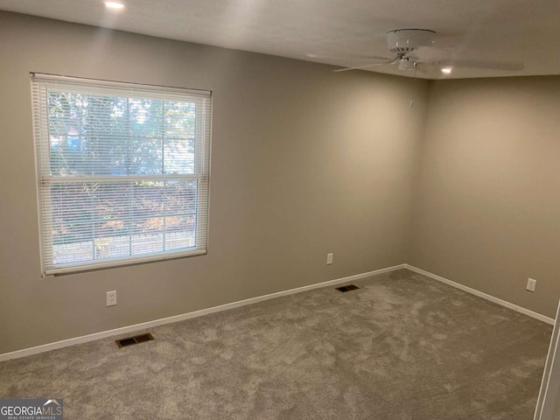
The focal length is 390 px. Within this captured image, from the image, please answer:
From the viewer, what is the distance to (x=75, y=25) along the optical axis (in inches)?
102

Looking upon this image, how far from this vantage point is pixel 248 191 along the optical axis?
3.57 meters

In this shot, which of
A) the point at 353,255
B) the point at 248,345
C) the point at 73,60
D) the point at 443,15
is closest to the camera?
the point at 443,15

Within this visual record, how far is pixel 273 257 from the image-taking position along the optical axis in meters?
3.89

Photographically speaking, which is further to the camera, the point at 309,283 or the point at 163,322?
the point at 309,283

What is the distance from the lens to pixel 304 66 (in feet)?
12.0

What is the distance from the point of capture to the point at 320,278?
433cm

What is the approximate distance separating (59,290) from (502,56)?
354 centimetres

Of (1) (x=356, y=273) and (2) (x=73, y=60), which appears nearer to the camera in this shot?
(2) (x=73, y=60)

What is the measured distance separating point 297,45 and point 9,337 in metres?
2.89

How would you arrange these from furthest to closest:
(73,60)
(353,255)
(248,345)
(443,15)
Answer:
(353,255)
(248,345)
(73,60)
(443,15)

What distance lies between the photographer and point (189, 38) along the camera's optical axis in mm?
2844

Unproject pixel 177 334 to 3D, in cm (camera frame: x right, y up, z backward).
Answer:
(-83, -101, -319)

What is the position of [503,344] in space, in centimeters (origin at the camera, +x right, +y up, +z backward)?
(190, -114, -334)

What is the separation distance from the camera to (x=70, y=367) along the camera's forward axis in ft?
8.82

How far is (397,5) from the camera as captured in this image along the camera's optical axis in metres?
1.79

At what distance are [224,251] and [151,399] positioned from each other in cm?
141

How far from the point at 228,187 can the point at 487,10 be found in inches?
90.1

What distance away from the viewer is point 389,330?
345cm

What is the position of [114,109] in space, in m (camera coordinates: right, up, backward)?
(-1.19, 0.72, -2.83)

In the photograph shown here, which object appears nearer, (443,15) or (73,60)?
(443,15)

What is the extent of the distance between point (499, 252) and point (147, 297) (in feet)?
11.5

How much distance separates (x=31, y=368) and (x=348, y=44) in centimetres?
306
